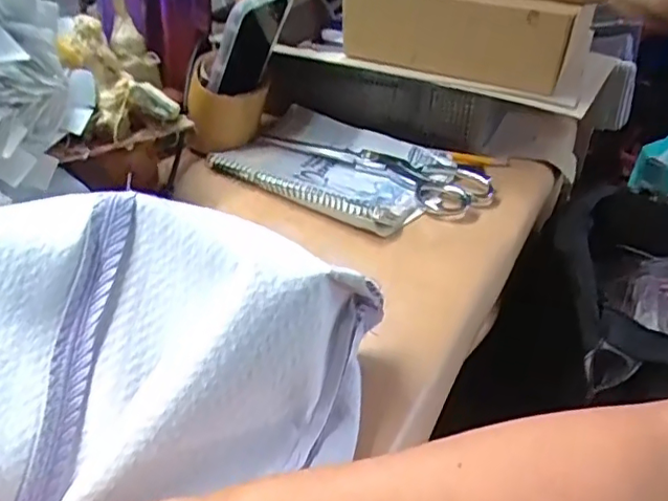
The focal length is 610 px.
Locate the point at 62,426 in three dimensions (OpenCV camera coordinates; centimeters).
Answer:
(-13.2, 8.5, 29.4)

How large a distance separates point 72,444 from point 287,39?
48.2cm

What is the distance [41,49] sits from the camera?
0.42 metres

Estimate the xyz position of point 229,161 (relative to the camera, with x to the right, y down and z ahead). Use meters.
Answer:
(-0.098, -0.083, 0.571)

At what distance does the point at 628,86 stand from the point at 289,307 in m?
0.67

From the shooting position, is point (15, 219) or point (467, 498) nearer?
point (467, 498)

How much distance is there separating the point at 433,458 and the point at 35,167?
0.35 metres

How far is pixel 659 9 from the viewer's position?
38.67 inches

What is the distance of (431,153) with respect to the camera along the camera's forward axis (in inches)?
23.48

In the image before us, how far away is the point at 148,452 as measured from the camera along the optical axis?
27.8 centimetres

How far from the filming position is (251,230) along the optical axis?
1.033 ft

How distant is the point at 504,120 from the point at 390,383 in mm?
317

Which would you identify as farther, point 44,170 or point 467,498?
point 44,170

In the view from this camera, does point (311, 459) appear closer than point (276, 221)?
Yes

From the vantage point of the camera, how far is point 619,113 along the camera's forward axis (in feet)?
2.63

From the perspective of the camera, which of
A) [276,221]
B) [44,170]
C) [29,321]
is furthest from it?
[276,221]

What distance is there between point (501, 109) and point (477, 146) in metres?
0.08

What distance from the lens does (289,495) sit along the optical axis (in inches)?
9.70

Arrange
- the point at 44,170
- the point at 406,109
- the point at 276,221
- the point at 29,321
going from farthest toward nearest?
the point at 406,109 > the point at 276,221 > the point at 44,170 > the point at 29,321

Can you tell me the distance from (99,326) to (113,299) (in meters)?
0.02

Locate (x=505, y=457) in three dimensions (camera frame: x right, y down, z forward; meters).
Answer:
(0.068, 0.082, 0.240)

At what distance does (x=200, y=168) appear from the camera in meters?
0.58

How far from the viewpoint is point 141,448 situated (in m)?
0.28
